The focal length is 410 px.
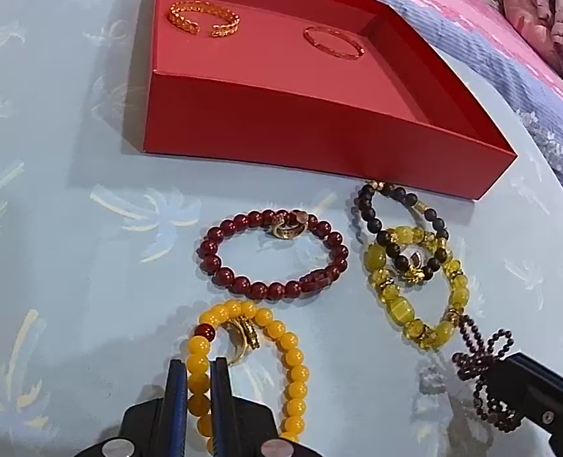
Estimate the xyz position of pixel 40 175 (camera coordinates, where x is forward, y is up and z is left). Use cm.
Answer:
(16.8, 2.8, 11.3)

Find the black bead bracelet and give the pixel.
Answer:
(399, 223)

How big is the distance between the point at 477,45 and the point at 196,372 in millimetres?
649

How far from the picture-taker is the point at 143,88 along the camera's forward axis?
232 mm

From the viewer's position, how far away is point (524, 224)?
305mm

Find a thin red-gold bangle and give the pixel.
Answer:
[333, 41]

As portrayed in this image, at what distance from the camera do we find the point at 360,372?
169mm

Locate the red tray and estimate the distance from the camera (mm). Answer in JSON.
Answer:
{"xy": [303, 127], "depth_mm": 202}

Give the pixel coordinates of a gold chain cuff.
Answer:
[202,18]

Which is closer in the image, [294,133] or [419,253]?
[294,133]

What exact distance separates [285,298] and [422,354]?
0.077 metres

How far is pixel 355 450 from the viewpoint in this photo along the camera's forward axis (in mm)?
147

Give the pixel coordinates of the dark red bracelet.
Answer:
(273, 263)

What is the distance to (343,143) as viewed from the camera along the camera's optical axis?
0.216 meters

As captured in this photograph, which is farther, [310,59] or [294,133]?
[310,59]

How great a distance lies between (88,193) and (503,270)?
10.37 inches

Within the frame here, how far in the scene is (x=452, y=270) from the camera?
8.91 inches

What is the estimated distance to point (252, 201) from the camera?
0.670 feet

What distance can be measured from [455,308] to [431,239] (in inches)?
1.72

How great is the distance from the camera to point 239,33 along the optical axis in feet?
1.036

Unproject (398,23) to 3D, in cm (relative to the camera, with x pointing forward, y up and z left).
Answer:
(37.3, 21.1, -12.9)

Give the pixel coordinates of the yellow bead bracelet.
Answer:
(250, 365)

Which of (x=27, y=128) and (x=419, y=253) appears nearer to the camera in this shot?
(x=27, y=128)
